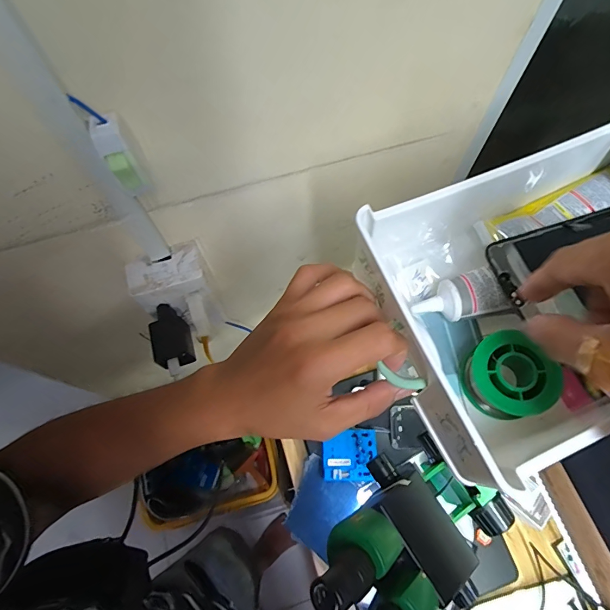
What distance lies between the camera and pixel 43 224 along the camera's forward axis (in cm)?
30.5

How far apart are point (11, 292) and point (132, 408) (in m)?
0.18

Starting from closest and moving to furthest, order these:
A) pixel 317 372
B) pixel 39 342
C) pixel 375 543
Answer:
pixel 317 372
pixel 375 543
pixel 39 342

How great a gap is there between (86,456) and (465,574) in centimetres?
38.8

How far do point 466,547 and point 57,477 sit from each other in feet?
1.33

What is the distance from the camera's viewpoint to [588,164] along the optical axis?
290 mm

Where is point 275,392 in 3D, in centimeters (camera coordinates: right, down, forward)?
(-1.7, 5.1, 23.0)

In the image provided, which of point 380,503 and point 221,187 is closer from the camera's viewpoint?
point 221,187

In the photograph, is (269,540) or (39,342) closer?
(39,342)

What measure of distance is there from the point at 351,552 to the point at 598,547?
0.24 meters

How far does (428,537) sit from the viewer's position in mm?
419

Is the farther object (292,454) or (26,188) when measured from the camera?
(292,454)

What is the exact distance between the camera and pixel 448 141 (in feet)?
1.21

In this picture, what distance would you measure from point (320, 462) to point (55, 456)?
438 millimetres

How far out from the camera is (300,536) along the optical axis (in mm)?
653

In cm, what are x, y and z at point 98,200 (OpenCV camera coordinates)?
(-15.8, -8.0, 30.2)

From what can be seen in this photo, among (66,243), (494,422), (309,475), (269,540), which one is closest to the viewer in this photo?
(494,422)

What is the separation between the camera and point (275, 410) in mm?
239

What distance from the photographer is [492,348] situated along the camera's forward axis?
25.8 cm

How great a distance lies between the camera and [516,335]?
257 millimetres

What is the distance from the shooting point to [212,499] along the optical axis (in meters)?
1.05

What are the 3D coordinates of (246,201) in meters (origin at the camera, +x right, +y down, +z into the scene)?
(-0.054, -0.095, 0.363)

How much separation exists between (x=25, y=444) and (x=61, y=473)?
0.05 meters
